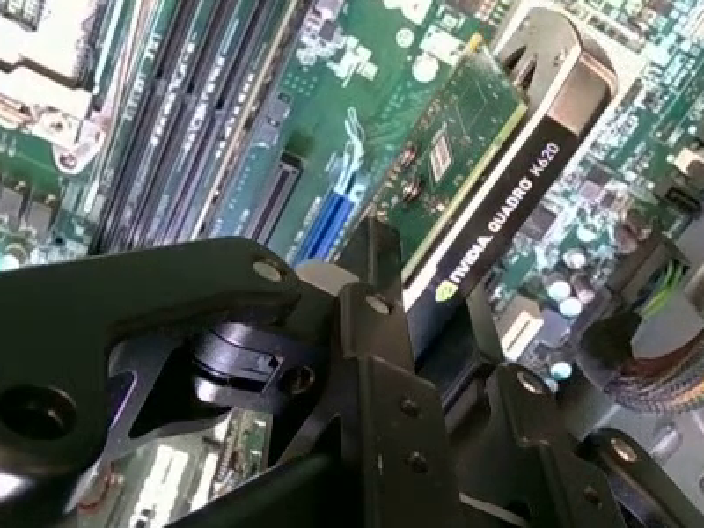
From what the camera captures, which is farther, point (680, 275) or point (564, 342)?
point (564, 342)

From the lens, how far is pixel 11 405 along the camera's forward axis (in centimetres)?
6.7

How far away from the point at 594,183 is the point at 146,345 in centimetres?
19.0

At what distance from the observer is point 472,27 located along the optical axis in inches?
8.66

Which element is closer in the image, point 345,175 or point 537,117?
point 537,117

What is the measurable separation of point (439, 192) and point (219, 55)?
0.115m

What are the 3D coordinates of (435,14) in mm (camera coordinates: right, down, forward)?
(26, -77, 219)

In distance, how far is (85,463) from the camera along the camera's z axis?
0.210ft

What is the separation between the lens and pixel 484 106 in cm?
13.8

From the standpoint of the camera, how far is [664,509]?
10.4cm

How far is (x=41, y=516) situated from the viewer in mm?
64

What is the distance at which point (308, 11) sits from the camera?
21.9cm

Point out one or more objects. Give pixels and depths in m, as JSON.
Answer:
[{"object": "gpu", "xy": [500, 175], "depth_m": 0.124}]

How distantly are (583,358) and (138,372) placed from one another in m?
0.151

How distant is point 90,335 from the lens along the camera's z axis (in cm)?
7.8

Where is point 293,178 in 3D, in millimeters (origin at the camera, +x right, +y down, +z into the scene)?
(-20, -28, 238)

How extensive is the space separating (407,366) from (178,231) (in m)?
0.168

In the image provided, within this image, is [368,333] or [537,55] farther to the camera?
[537,55]
